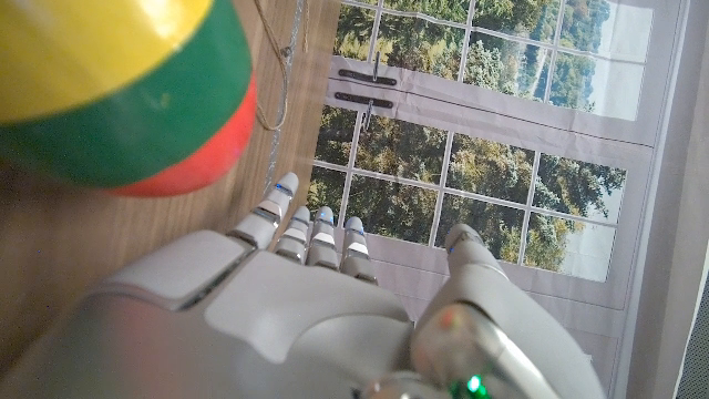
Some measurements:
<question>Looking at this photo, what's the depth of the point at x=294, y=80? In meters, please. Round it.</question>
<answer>Roughly 0.29 m.</answer>
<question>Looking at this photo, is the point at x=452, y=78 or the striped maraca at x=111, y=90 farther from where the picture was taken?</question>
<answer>Probably the point at x=452, y=78.</answer>
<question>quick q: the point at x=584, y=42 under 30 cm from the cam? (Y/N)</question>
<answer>N</answer>
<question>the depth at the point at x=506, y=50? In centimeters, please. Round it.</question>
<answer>Close to 54 cm.</answer>
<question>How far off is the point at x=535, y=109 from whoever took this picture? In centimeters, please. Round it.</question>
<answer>That's 54 cm.</answer>
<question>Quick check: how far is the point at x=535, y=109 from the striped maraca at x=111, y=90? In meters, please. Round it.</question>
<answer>Approximately 0.69 m.</answer>
